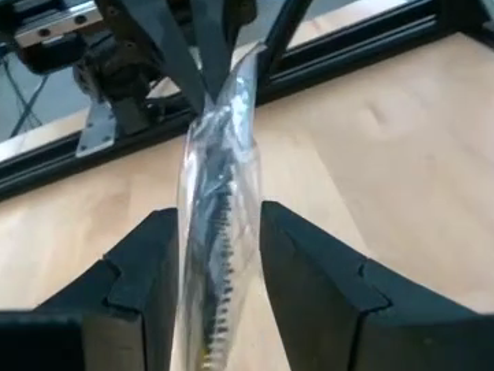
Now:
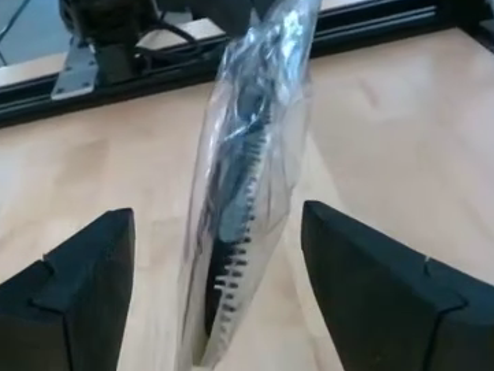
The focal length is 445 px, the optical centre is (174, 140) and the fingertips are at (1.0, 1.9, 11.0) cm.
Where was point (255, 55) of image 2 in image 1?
[212, 130]
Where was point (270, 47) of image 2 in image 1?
[223, 123]
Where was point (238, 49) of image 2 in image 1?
[199, 127]
